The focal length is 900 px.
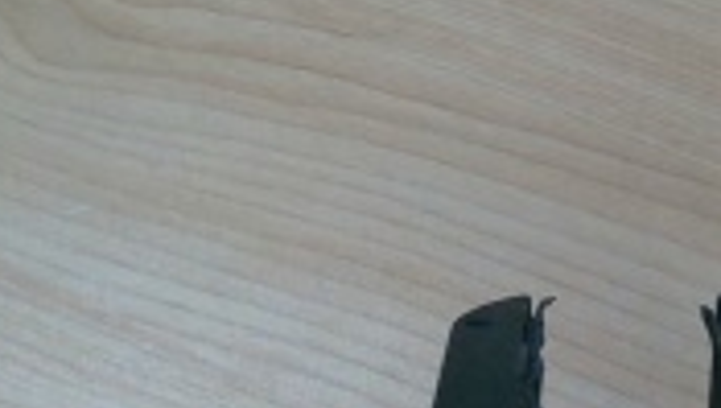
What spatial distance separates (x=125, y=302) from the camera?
0.185 meters

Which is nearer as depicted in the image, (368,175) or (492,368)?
(492,368)

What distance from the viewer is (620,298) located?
0.557 ft

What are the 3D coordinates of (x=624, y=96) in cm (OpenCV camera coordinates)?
(6.0, -2.5, 20.2)

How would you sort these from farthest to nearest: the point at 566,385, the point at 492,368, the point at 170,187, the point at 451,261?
the point at 170,187 > the point at 451,261 > the point at 566,385 > the point at 492,368

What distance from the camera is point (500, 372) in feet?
0.281

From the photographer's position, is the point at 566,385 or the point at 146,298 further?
the point at 146,298

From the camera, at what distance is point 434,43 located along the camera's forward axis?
0.722ft

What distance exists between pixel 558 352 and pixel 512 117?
6.1 cm

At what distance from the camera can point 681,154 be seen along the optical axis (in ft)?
0.622

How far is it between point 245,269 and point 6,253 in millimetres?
48

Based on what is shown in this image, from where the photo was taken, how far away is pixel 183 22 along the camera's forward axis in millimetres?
235

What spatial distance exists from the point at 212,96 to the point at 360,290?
0.212ft

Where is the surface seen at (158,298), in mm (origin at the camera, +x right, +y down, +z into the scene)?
(-38, 19, 185)

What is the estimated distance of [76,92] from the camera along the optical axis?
8.81 inches

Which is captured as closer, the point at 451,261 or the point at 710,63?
the point at 451,261

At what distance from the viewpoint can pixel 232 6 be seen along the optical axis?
0.775 ft

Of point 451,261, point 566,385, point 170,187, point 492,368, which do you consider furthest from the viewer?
point 170,187

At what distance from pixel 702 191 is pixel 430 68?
0.070 meters

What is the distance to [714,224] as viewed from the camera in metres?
0.177

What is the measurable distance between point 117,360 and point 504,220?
0.079m

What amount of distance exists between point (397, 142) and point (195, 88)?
0.163 ft

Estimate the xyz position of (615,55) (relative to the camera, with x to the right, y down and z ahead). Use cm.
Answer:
(6.1, -3.5, 21.0)
